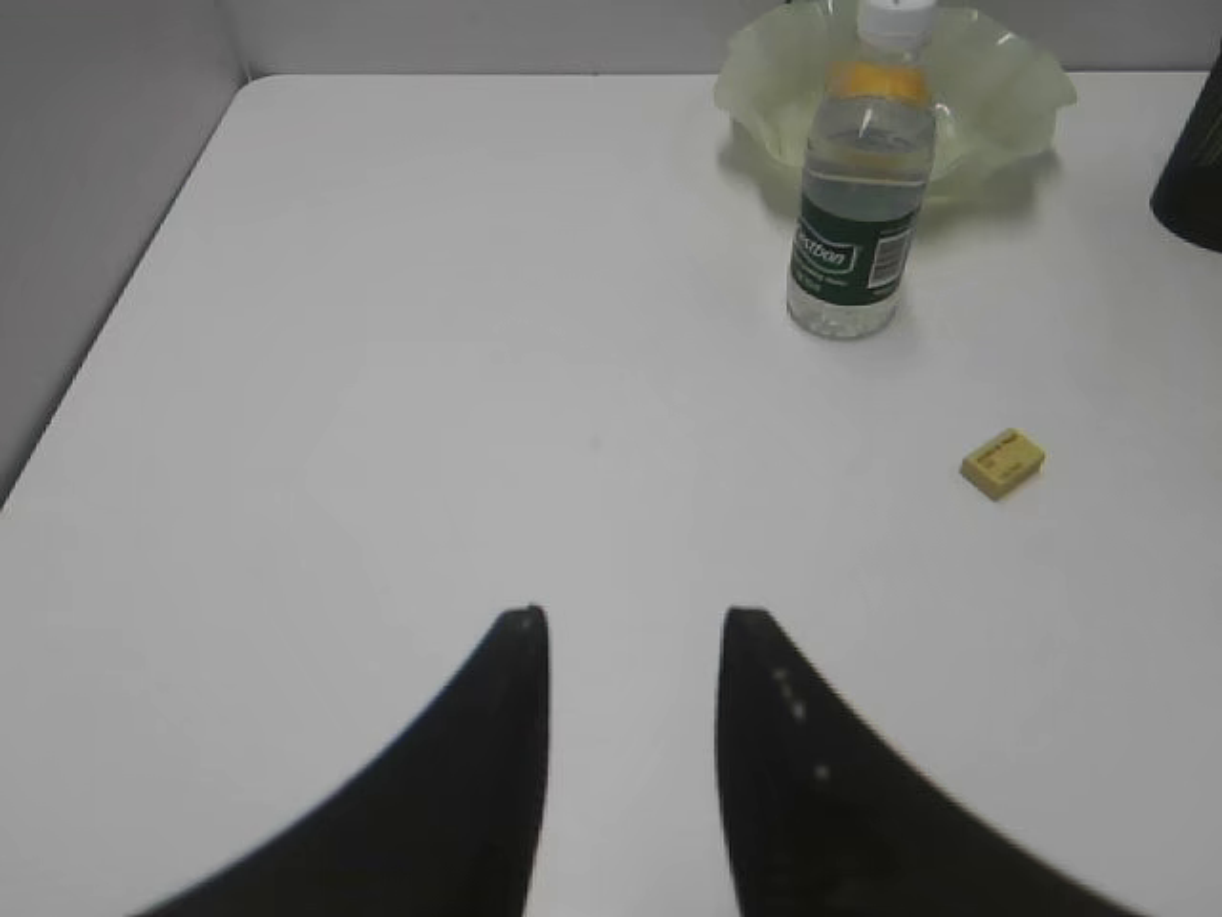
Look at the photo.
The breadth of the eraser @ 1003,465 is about 2.4 cm.
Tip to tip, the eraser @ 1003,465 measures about 3.6 cm.
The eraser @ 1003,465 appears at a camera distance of 42.9 cm.
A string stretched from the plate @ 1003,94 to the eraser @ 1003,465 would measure 30.0 cm.
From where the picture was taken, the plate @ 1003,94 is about 60.7 cm away.
